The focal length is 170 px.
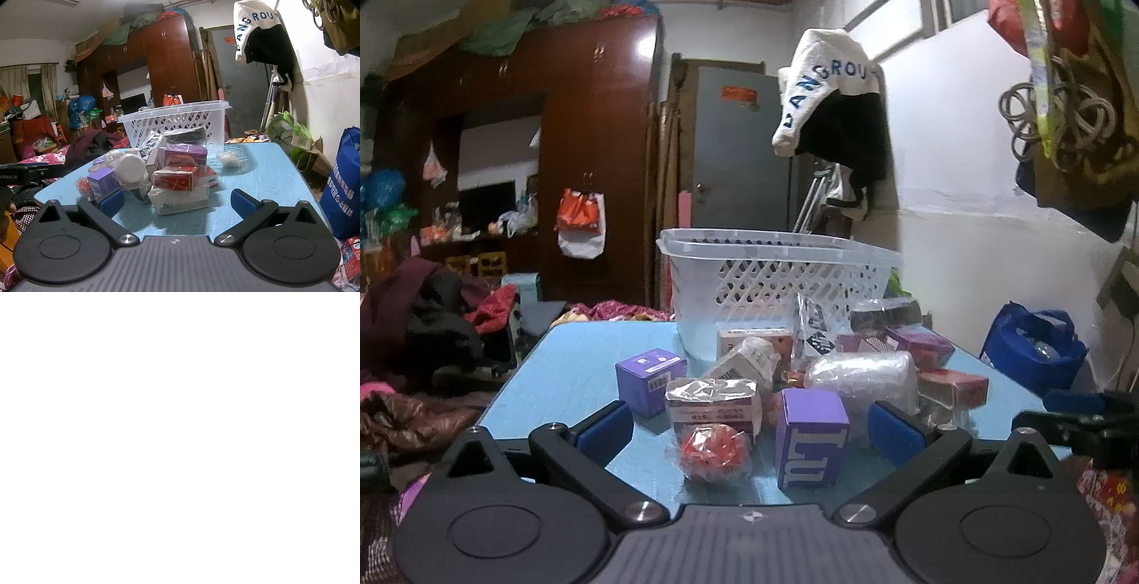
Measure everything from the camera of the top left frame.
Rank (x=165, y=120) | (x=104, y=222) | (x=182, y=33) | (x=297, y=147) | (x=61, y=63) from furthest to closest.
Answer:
(x=61, y=63) > (x=182, y=33) > (x=297, y=147) > (x=165, y=120) > (x=104, y=222)

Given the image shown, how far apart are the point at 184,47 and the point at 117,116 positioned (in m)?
1.840

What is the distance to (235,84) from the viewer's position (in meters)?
2.386

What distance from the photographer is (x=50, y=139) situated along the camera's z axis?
2.495 meters

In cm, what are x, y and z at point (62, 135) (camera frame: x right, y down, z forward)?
(-247.5, -31.7, 296.3)

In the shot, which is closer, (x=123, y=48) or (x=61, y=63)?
(x=123, y=48)

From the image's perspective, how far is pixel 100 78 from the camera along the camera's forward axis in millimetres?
2874

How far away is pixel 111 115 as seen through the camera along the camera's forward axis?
3.150 meters

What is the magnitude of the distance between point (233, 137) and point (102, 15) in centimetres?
359.0

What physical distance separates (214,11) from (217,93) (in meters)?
1.621

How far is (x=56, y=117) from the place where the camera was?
2.963 m

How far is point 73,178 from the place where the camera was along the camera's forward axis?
39.5 centimetres

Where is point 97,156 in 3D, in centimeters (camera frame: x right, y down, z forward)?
(-54.9, 3.9, 104.3)

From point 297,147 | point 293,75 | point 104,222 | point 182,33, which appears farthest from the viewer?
point 182,33

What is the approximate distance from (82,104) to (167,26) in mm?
2109

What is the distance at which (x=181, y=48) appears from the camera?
2.197m

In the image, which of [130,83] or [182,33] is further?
[130,83]

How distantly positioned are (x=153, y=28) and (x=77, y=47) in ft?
6.814

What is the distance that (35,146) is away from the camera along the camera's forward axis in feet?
6.873

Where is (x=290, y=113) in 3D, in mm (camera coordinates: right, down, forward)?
(1039, -348, 1289)

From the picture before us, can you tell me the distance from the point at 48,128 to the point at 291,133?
3.581 meters

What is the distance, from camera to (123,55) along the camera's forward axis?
2.544 metres

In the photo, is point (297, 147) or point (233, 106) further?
point (233, 106)
